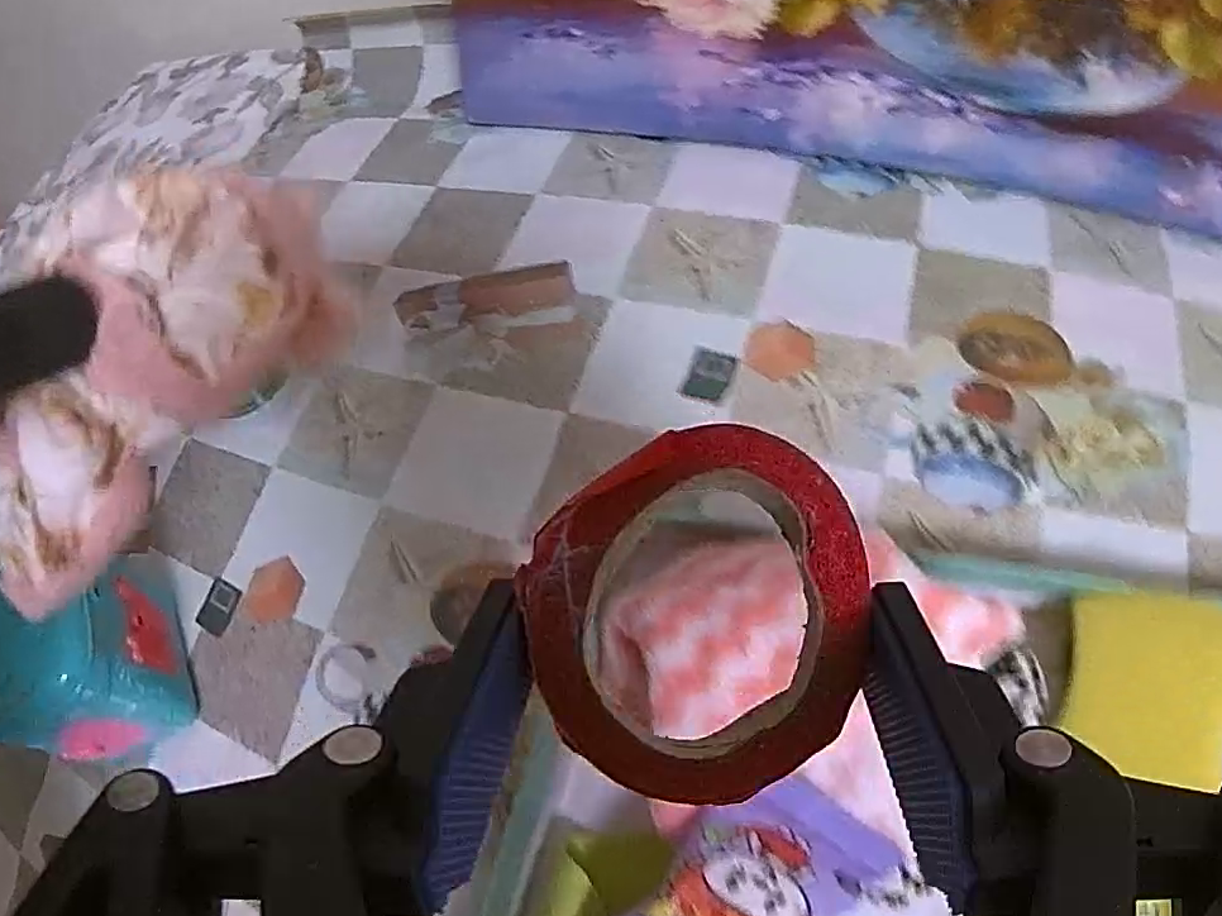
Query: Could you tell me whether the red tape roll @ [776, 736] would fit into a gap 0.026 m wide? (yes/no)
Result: No
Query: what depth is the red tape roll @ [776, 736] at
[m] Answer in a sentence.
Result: The estimated depth of the red tape roll @ [776, 736] from the camera is 0.11 m.
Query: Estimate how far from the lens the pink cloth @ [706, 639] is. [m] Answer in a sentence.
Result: In camera coordinates, the pink cloth @ [706, 639] has a depth of 0.20 m.
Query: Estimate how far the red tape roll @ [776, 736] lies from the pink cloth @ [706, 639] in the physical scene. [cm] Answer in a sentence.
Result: The pink cloth @ [706, 639] and the red tape roll @ [776, 736] are 10 cm apart.
